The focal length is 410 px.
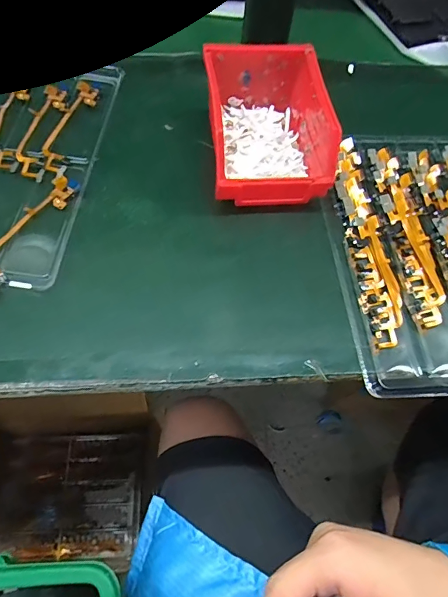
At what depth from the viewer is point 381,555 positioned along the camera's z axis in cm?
22.3

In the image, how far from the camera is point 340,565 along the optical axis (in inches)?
8.73

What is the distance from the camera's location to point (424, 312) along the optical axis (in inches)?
13.26

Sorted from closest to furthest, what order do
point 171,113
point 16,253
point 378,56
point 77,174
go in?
point 16,253 < point 77,174 < point 171,113 < point 378,56

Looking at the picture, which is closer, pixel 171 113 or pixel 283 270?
pixel 283 270

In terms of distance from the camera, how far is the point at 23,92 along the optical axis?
1.400 ft

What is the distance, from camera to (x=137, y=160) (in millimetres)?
405

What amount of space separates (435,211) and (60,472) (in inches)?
31.54

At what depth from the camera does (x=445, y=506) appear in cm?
50.2

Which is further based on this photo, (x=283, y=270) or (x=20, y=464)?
(x=20, y=464)

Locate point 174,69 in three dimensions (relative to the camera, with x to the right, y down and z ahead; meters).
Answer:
(-0.057, -0.261, 0.462)

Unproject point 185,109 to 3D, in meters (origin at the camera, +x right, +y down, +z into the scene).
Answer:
(-0.042, -0.204, 0.437)

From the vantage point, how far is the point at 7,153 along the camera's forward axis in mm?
386

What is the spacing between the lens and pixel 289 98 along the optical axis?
433 millimetres

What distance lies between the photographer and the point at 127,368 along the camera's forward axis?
300 mm

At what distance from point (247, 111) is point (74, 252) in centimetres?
24.0

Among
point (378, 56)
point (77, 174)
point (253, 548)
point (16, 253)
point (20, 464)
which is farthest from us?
point (20, 464)

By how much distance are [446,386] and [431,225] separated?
0.510 ft

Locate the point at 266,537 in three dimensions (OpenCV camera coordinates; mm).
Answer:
(52, 295, 499)

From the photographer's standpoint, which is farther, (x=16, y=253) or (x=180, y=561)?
(x=180, y=561)

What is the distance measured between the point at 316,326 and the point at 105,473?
653 mm

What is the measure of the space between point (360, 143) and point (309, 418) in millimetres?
743

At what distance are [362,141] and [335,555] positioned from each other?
0.383 m
